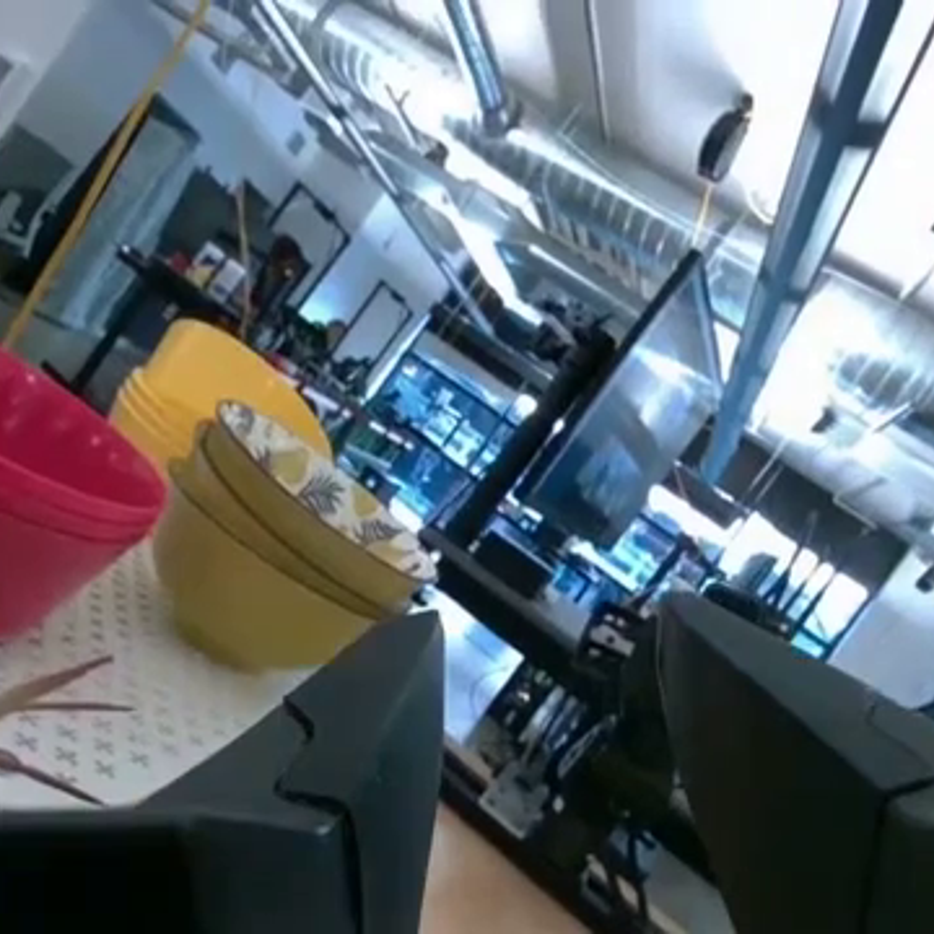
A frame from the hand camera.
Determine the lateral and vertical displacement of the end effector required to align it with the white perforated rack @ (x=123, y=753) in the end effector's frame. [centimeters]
Approximately 10.5cm to the left and 9.6cm down.
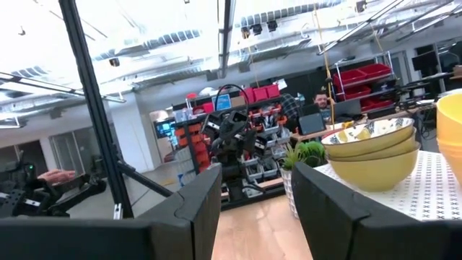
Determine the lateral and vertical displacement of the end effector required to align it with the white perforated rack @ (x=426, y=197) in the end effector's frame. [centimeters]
Approximately 21.6cm to the right and 11.1cm down.
